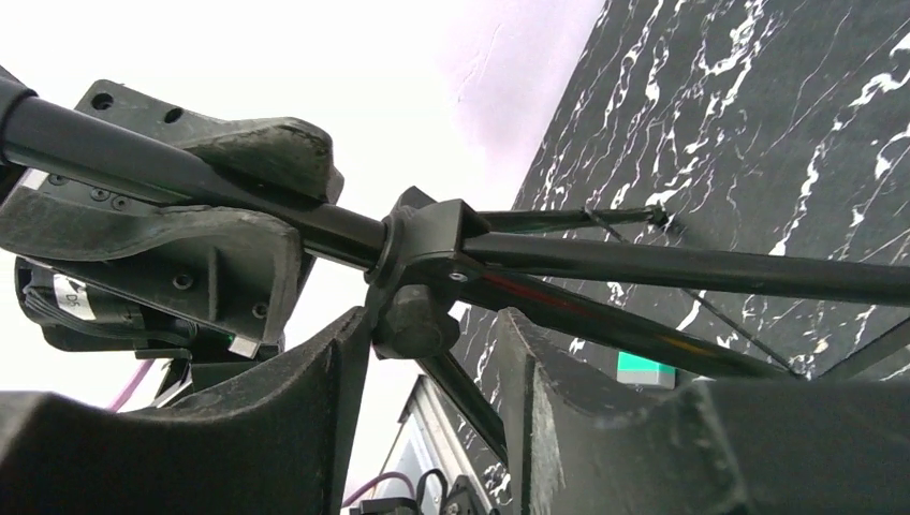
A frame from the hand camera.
Question: From the tips of the fingers, how far is it to the leg-hub knob at pixel (x=412, y=317) (metres)?
Answer: about 0.013 m

